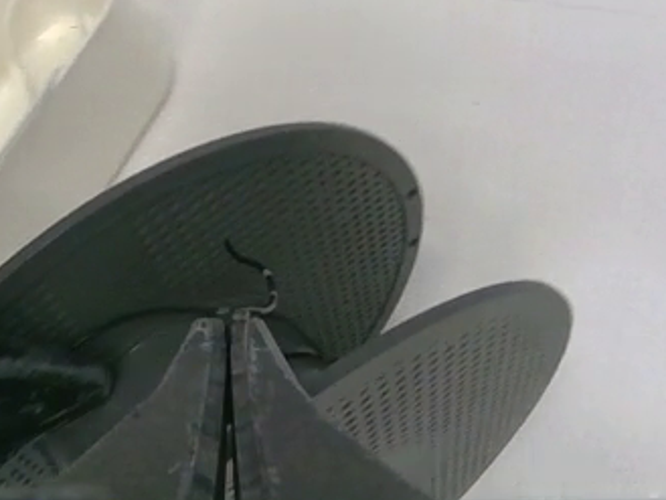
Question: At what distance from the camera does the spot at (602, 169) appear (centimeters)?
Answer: 38.3 cm

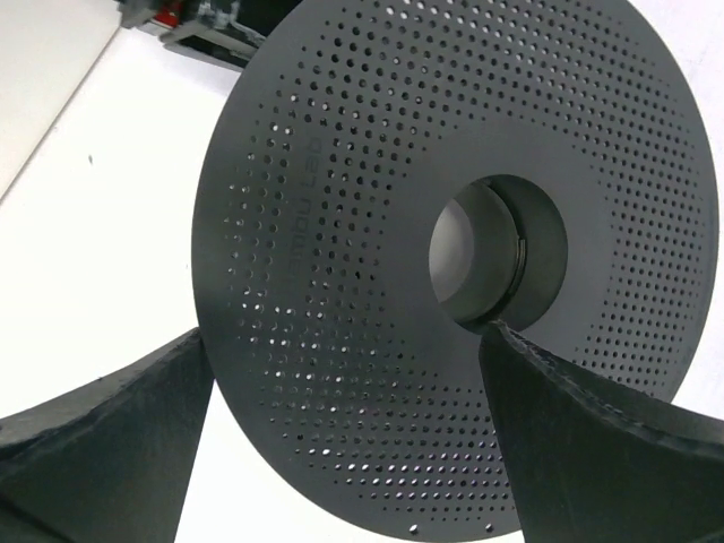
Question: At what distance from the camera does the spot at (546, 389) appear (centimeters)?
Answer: 10.0 cm

